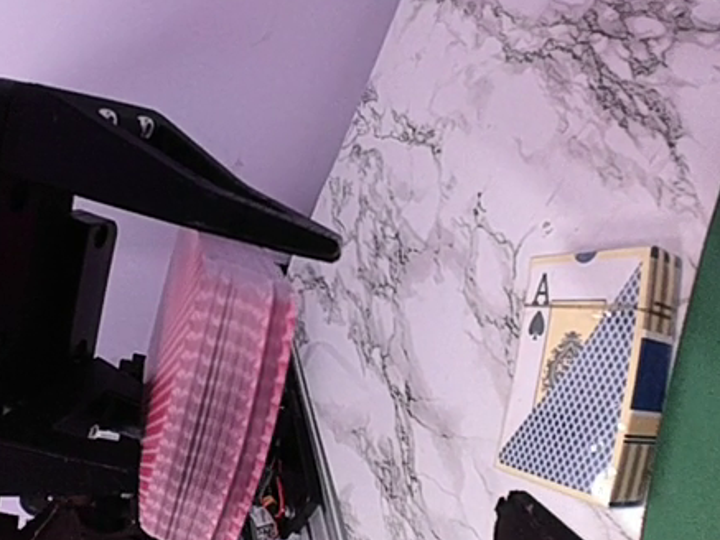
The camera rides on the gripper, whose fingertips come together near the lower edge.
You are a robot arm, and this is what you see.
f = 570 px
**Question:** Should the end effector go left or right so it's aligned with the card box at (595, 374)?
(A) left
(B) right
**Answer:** (B)

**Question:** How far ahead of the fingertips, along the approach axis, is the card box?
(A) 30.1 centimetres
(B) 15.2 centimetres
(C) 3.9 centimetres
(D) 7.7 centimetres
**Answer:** (D)

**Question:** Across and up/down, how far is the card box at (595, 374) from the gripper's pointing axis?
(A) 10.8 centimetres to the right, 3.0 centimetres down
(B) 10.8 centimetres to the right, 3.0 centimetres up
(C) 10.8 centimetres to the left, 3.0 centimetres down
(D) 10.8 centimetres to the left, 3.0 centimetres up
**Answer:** (A)

